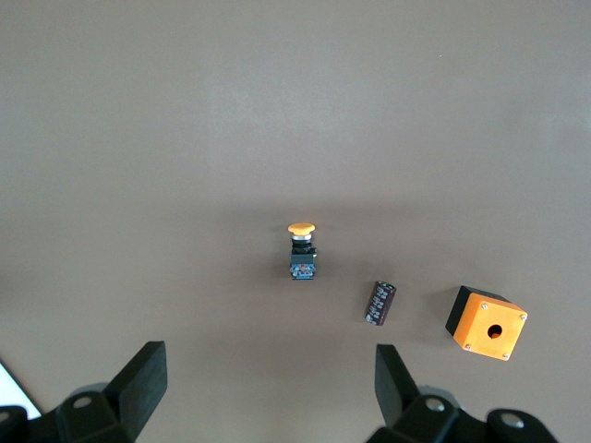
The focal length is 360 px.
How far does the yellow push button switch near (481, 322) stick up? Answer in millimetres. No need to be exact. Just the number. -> 63
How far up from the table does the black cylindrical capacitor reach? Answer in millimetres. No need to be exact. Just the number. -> 28
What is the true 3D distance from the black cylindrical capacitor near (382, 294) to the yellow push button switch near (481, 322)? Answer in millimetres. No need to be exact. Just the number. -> 139
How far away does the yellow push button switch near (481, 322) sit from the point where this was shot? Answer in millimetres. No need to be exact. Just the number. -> 496
